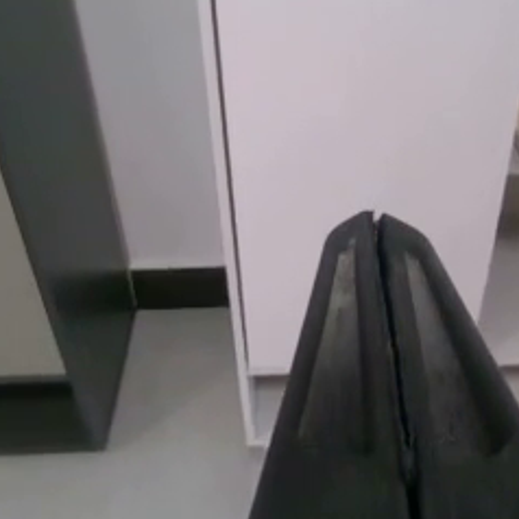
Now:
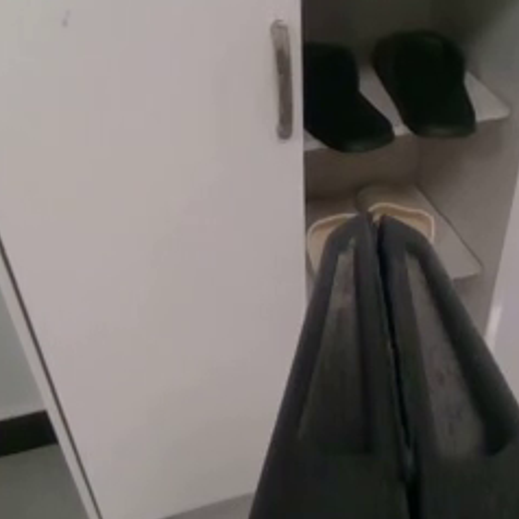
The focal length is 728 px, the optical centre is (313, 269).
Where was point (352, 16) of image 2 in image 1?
out of view
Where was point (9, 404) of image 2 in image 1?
[175, 256]
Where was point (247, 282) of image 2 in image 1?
[460, 87]
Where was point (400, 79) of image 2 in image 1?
out of view
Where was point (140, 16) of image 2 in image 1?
out of view
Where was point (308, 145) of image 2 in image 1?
out of view
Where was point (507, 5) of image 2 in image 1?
out of view
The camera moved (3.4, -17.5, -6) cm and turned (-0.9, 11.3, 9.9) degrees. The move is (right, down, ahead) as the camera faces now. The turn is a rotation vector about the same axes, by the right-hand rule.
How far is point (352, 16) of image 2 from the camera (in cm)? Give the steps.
Same point in image 1: out of view, so can't triangulate
Depth ≈ 82.9 cm
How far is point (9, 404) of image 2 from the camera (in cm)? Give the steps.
Same point in image 1: (175, 256)
Lens distortion: small
Without the rotation = (175, 256) rotated by (0.9, -11.3, -9.9) degrees = (18, 282)
Disparity in y = 282 - 404 = -122 px
Pixels from centre = 282 - 269 = 13 px
Depth = (focal length · move down - pixels from centre · move ahead) / disparity = (728 · (-17.5) - 13 · (-6)) / (-122) = (-12740 - (-78)) / (-122) = -12662 / (-122) = 103.8 cm
